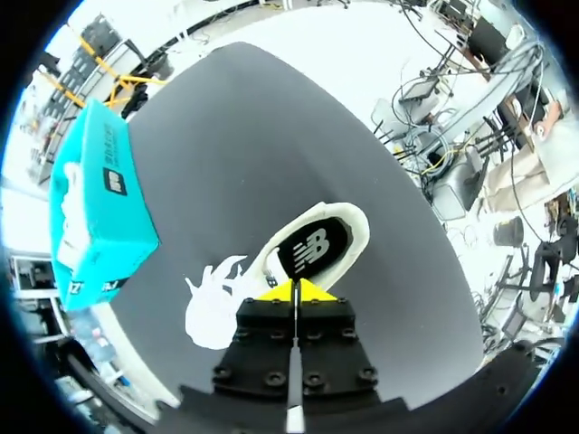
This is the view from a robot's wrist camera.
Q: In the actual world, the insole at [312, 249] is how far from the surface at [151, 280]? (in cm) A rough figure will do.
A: Close to 30 cm.
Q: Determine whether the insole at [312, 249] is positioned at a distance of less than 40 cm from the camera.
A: yes
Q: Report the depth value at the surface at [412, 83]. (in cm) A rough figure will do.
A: Approximately 76 cm.
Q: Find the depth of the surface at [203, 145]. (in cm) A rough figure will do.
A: Roughly 30 cm.
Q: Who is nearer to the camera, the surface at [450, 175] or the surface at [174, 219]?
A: The surface at [174, 219] is closest.
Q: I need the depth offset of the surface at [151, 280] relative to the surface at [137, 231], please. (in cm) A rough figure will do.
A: 4 cm, approximately.
